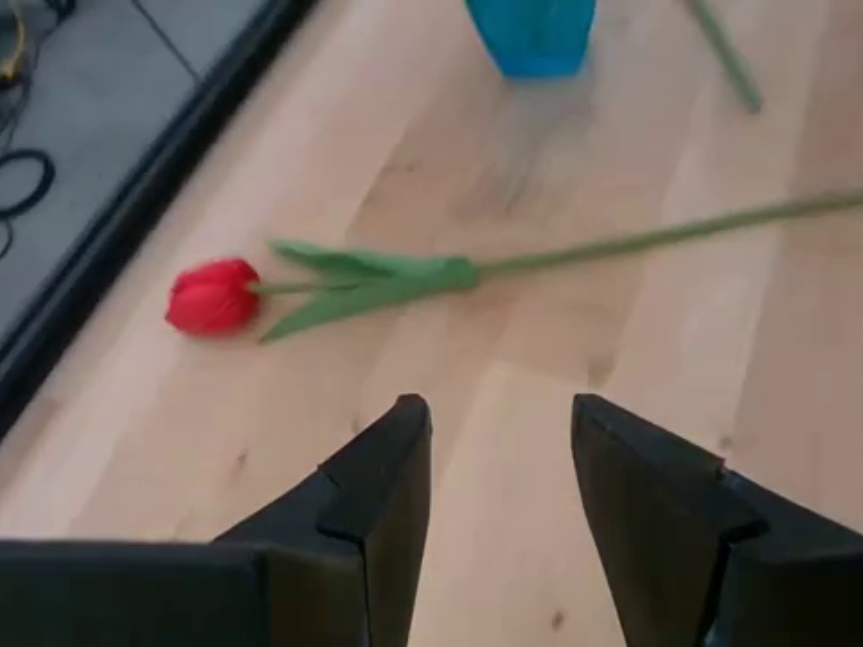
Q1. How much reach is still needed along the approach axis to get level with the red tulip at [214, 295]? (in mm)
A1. Something like 150 mm.

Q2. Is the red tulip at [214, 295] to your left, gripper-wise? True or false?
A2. true

